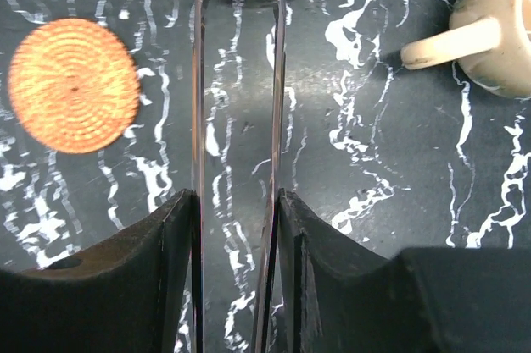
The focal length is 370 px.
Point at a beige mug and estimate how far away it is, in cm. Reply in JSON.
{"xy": [526, 40], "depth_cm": 19.0}
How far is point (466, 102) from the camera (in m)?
0.280
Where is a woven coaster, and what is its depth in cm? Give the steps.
Location: (74, 85)
Edge pixels: (39, 28), (107, 144)
Apparent size = √((107 - 39)² + (144 - 28)²) = 134 px
True size ≈ 10.6 cm
Depth = focal length · true size / apparent size = 370 · 10.6 / 134 = 29.3 cm
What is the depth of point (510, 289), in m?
0.032
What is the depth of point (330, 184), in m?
0.295
